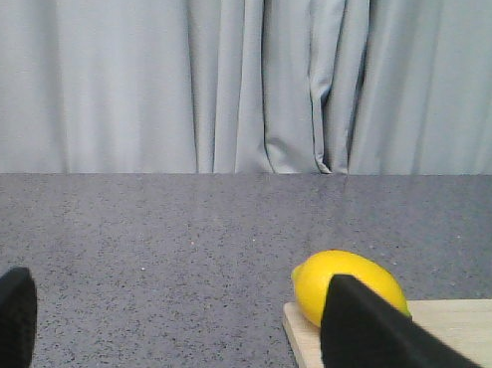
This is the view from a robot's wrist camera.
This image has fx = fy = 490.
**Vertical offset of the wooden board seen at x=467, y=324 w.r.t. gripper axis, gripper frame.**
20 cm down

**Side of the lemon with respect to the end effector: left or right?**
right

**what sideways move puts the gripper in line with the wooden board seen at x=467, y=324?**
24 cm to the right

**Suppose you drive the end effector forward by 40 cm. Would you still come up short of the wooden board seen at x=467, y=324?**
no

